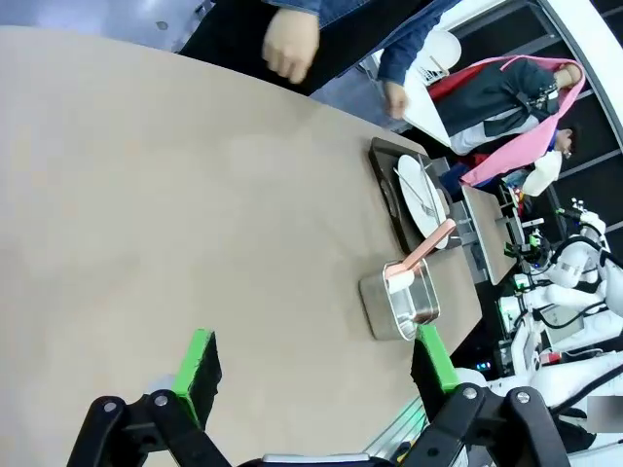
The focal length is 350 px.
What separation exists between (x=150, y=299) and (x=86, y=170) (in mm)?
141

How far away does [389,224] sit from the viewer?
719 millimetres

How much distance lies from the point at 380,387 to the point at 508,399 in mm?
468

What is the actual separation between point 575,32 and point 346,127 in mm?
4913

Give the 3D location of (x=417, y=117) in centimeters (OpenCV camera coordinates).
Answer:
(40.6, -46.5, 125.7)

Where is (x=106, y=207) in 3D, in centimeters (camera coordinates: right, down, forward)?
(-19.4, -3.0, 29.8)

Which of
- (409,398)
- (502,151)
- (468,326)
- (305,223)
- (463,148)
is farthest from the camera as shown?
(463,148)

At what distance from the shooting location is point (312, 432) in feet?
1.27

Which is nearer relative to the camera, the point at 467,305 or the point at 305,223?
the point at 305,223

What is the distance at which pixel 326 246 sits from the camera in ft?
1.75

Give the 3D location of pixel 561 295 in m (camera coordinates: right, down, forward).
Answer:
(1.426, 0.321, 1.645)

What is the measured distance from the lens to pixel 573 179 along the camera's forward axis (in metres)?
3.70

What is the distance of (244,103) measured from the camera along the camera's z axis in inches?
19.69

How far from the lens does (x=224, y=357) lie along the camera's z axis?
1.125ft

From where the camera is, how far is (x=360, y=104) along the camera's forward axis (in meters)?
3.13

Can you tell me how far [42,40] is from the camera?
27.1 cm

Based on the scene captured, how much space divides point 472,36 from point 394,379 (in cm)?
557.0

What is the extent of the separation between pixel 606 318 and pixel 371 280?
4228mm

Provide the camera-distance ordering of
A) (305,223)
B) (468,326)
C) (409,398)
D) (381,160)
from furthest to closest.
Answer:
(468,326), (381,160), (409,398), (305,223)

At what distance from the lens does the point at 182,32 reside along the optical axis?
1717 mm

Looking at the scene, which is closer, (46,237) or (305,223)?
(46,237)

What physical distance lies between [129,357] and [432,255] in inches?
29.25

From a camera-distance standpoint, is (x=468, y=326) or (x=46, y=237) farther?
(x=468, y=326)
